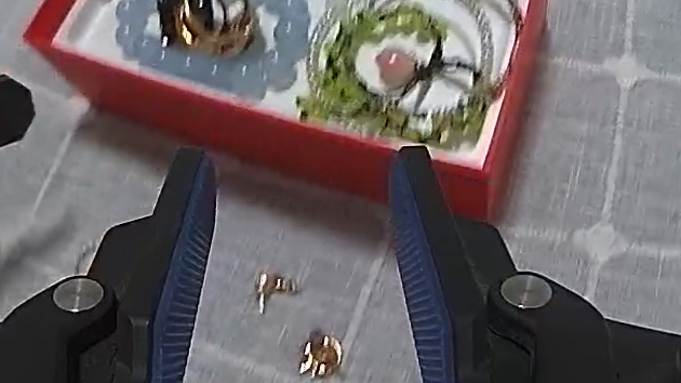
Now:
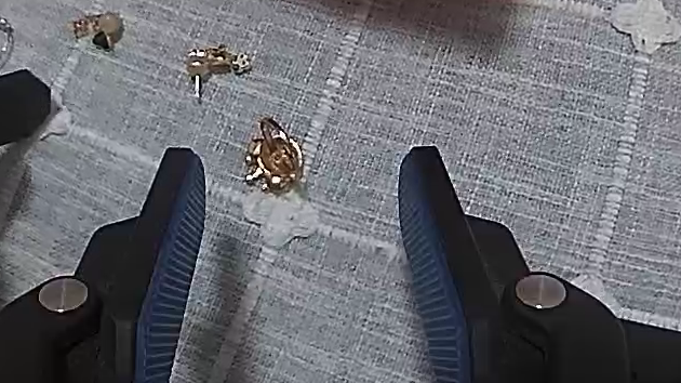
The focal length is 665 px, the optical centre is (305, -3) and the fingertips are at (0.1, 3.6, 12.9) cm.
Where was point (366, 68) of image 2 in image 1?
[387, 288]
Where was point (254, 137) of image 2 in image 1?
[306, 340]
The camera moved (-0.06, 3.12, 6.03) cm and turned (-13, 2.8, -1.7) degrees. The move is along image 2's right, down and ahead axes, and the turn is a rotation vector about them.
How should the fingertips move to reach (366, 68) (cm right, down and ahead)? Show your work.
Same point in image 1: (387, 288)
Lens distortion: too large to triangulate
Estimated depth ≈ 16.4 cm
Right of the camera = (x − centre x) × depth / focal length = (366 − 305) × 16.4 / 665 = 1.5 cm
Down from the camera = (y − centre y) × depth / focal length = (68 − (-3)) × 16.4 / 665 = 1.8 cm
Offset = (right, down, depth) − fingertips = (1.5, 1.8, 16.4) − (0.1, 3.6, 12.9) = (1.4, -1.8, 3.5) cm
Would closing now pinch that exact spot? no
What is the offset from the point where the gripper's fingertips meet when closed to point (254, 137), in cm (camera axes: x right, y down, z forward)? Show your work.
Same point in image 1: (306, 340)
Lens distortion: too large to triangulate
Estimated depth ≈ 16.0 cm
Right of the camera = (x − centre x) × depth / focal length = (254 − 305) × 16.0 / 665 = -1.2 cm
Down from the camera = (y − centre y) × depth / focal length = (137 − (-3)) × 16.0 / 665 = 3.4 cm
Offset = (right, down, depth) − fingertips = (-1.2, 3.4, 16.0) − (0.1, 3.6, 12.9) = (-1.3, -0.2, 3.1) cm
Would closing now pinch that exact spot? no
